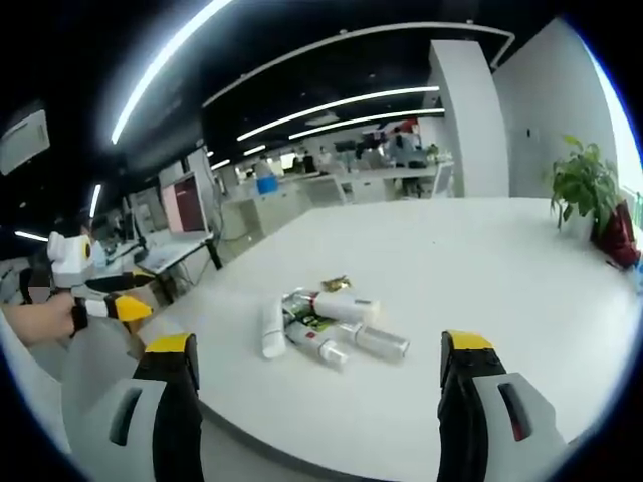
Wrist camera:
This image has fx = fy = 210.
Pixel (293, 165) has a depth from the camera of 5.26 m.
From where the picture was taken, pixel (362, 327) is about 0.31 m away.
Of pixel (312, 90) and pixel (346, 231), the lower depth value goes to pixel (346, 231).
